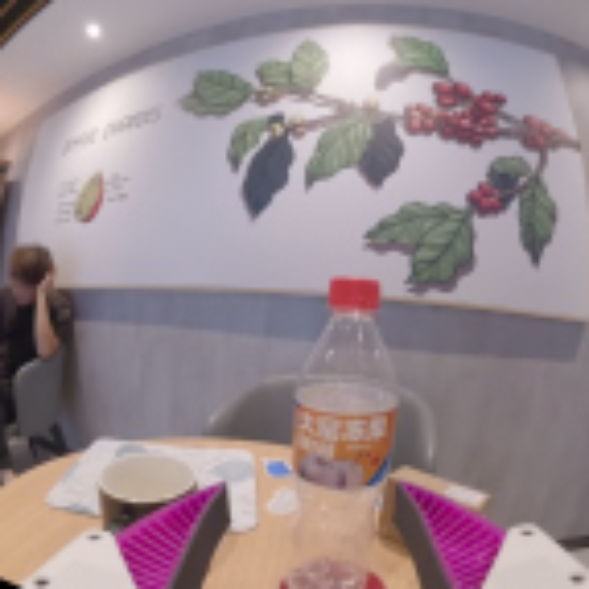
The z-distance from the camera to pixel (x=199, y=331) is 143.4 cm.
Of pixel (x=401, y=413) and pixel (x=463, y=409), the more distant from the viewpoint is pixel (x=463, y=409).
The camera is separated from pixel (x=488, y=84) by 106.6 cm.
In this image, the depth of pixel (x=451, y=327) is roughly 115.0 cm.
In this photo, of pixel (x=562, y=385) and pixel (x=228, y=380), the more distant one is pixel (x=228, y=380).
